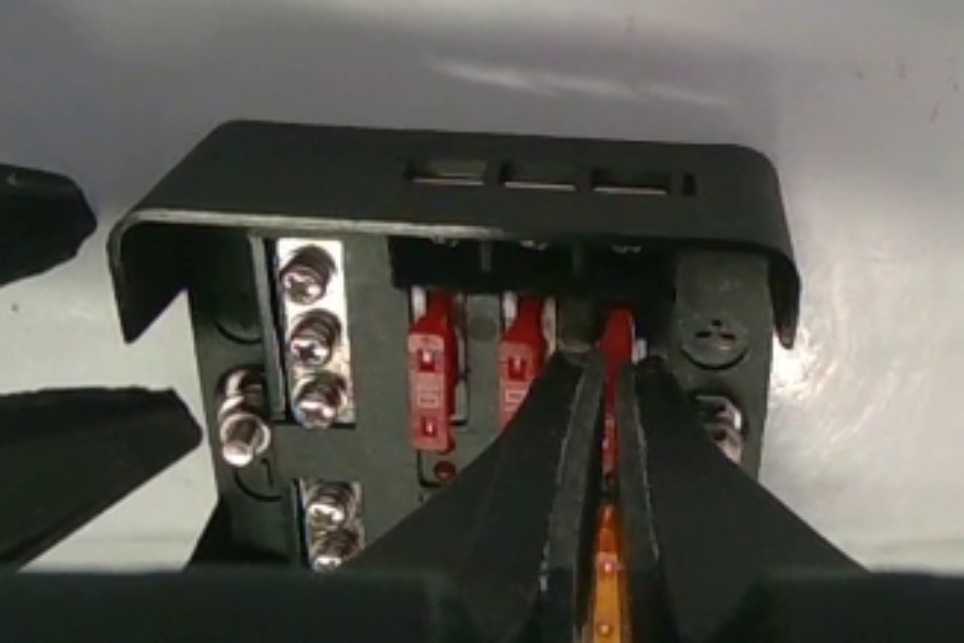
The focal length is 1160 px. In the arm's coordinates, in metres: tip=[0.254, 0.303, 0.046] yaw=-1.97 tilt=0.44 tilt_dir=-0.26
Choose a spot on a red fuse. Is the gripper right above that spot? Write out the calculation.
Red fuse: pixel (433, 336)
Spot straight below the gripper: (593, 334)
Gap right in the image ≈ -0.021 m
Gap up in the image ≈ 0.003 m
Image right, in the arm's axes = (cos(yaw), sin(yaw)) = (cos(-1.97), sin(-1.97)) = (-0.389, -0.921)
Image up, in the arm's axes = (-sin(yaw), cos(yaw)) = (0.921, -0.389)
Move = gap right * image right + gap up * image up = -0.021 * (-0.389, -0.921) + 0.003 * (0.921, -0.389) = (0.011, 0.018) m
Goal = tip + move = (0.254, 0.303) + (0.011, 0.018) = (0.265, 0.321) m
Length of the move = sqrt(0.011^2 + 0.018^2) = 0.021 m
Lined up (within 0.02 m)? 0.021 >= 0.02, so no
